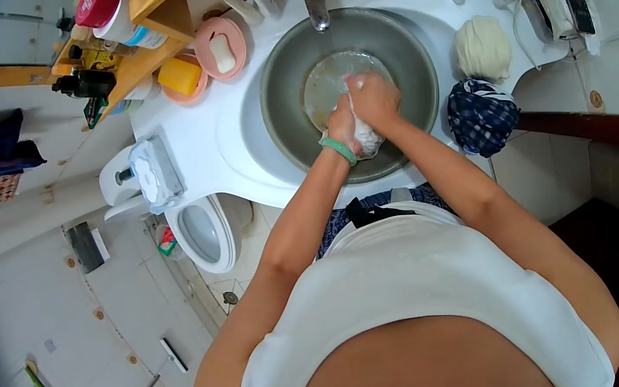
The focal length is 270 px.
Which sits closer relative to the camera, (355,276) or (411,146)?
(355,276)

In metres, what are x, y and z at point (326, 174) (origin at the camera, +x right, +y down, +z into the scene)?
(0.026, -0.029, 0.419)

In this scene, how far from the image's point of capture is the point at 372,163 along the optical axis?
0.57 metres

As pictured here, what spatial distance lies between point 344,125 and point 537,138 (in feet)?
4.81

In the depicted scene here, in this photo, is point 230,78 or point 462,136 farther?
point 230,78

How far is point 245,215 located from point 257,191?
91.3cm

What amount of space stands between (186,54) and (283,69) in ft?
0.81

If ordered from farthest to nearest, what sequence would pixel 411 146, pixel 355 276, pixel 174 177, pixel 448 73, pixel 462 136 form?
pixel 174 177, pixel 448 73, pixel 462 136, pixel 411 146, pixel 355 276

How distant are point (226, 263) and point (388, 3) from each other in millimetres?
1255

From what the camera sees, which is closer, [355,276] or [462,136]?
[355,276]

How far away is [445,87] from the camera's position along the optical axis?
51.9 centimetres

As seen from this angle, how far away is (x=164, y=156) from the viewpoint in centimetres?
61.5

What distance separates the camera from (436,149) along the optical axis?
37.1 centimetres

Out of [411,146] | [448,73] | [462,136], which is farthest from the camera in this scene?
[448,73]

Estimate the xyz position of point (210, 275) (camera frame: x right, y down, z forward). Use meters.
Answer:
(-0.750, 0.615, 1.846)

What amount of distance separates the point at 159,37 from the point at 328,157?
36.4 cm

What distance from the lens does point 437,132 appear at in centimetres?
53.8

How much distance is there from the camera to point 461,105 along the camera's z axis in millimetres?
417

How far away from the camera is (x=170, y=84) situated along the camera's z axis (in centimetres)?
54.0

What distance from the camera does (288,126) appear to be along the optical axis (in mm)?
589

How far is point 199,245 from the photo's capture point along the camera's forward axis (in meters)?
1.34

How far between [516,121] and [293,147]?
0.48m

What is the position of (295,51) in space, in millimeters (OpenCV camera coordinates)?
(-37, -306, 525)
